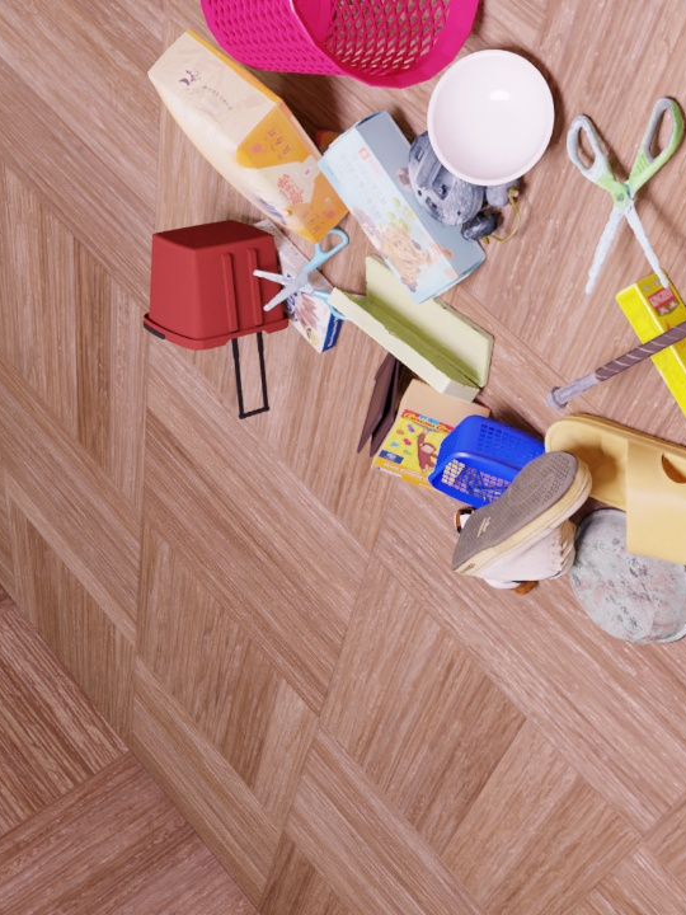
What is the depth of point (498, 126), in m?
0.98
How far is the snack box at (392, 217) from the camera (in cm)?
112.8
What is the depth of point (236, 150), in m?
1.13
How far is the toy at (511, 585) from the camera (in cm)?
128.3
